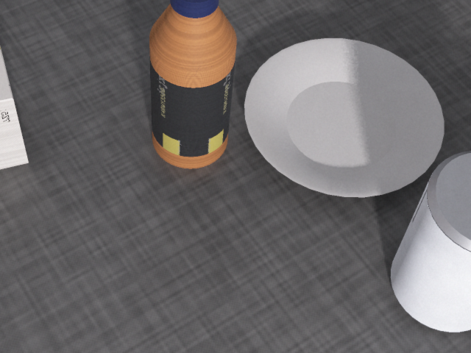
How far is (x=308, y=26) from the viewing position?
0.720m

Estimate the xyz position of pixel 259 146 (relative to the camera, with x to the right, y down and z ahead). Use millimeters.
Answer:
(17, -21, 626)

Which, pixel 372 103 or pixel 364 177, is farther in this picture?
pixel 372 103

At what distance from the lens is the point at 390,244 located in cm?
60.9

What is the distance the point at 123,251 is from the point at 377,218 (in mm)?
180

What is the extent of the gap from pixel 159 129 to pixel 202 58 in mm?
87

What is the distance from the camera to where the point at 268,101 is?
65.8 cm

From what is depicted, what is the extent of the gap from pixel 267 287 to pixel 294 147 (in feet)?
0.376

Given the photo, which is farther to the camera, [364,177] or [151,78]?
[364,177]

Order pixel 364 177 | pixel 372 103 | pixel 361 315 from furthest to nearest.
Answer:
pixel 372 103 → pixel 364 177 → pixel 361 315

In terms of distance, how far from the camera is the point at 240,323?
22.39 inches

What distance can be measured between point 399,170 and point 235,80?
0.485ft

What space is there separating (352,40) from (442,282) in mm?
240

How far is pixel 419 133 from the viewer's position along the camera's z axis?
0.650m

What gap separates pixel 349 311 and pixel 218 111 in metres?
0.160

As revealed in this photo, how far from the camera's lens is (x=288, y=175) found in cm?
61.4

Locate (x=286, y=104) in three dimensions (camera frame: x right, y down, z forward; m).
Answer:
(0.039, -0.055, 0.666)

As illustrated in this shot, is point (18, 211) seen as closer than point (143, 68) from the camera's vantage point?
Yes

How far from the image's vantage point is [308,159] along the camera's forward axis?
0.639 meters

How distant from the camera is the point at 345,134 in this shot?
2.149ft

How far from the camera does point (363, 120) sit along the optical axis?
0.663 metres

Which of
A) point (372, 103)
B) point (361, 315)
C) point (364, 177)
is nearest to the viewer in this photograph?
point (361, 315)

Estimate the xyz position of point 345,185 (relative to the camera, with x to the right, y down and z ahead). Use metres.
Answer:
(0.078, 0.007, 0.617)
